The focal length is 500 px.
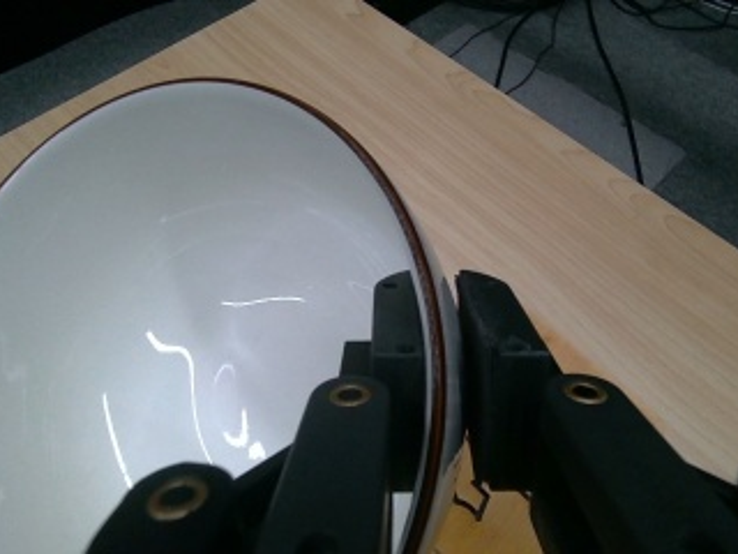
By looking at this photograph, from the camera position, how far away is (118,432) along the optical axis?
6.71 inches

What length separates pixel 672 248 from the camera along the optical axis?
34.0 centimetres

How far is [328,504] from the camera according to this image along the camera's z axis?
51 millimetres

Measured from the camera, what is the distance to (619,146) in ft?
4.100

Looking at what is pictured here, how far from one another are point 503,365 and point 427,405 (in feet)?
0.043

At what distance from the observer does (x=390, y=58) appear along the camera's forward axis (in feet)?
1.418

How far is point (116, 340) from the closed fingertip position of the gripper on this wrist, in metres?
0.119

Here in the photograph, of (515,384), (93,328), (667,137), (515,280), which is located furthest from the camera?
(667,137)

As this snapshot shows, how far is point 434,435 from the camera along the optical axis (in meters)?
0.075

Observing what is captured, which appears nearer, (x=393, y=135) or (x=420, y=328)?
(x=420, y=328)

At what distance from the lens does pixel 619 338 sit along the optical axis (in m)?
0.310

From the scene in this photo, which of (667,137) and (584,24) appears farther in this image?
(584,24)

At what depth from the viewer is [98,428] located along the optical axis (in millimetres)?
169

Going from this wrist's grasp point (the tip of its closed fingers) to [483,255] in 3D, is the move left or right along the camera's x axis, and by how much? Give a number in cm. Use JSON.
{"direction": "right", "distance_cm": 6.3}

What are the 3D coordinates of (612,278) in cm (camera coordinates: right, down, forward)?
(16.5, 0.1, 33.0)

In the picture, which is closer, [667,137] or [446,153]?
[446,153]

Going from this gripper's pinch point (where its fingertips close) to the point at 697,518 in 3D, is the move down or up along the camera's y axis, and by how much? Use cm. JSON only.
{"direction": "down", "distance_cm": 1.7}

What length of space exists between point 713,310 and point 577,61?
51.89 inches

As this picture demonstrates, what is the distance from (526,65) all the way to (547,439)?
153.1 cm

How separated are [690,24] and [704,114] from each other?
1.290 feet

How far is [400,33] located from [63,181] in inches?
14.53

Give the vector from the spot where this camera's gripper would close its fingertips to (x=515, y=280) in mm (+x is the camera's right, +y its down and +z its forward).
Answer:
(83, -4, 219)

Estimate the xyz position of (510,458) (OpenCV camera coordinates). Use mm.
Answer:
(22, 28, 76)

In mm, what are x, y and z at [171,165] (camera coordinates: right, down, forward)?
(-59, -34, 155)

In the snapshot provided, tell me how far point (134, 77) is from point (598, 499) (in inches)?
18.61

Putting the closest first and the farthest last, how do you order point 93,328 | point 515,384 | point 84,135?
point 515,384 → point 84,135 → point 93,328

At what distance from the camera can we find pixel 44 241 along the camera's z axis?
0.523 feet
